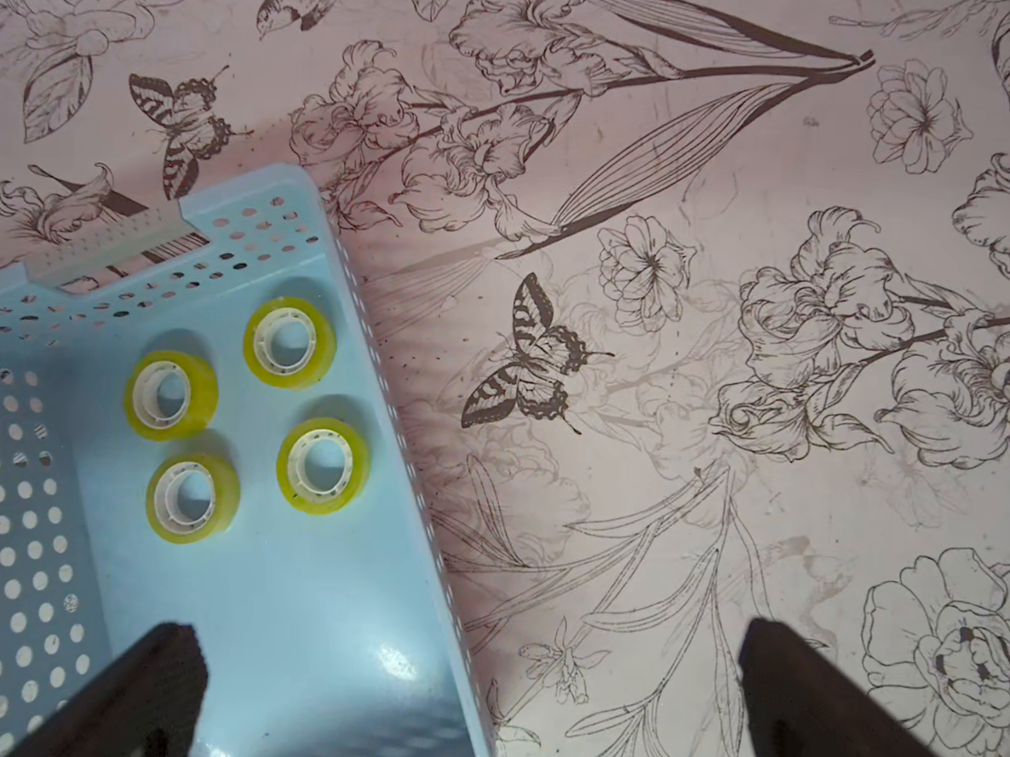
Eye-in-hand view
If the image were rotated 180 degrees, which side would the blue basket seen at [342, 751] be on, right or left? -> Right
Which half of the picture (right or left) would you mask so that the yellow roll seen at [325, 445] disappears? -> Left
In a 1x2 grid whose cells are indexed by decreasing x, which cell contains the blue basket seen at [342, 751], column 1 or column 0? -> Column 1
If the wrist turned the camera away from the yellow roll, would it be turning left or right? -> Right
